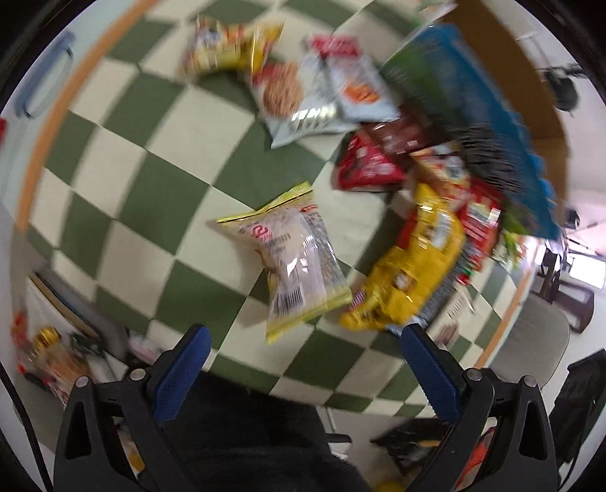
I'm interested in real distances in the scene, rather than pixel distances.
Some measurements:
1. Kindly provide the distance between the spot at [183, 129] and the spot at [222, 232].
10.9 centimeters
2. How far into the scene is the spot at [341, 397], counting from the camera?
27.3 centimeters
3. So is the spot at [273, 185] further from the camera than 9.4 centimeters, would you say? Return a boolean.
true
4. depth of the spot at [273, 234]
20.1 centimeters
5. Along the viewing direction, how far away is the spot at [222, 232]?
20.2 centimeters
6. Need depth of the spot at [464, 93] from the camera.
13.7 centimeters
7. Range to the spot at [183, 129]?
17.4 centimeters
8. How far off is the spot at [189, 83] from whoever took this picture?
16.3 centimeters
